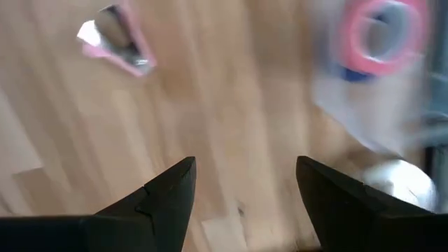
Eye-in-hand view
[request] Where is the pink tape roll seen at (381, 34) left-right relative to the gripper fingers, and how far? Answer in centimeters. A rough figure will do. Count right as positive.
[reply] +10
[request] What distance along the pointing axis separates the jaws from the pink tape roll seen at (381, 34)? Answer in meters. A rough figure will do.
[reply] 0.08
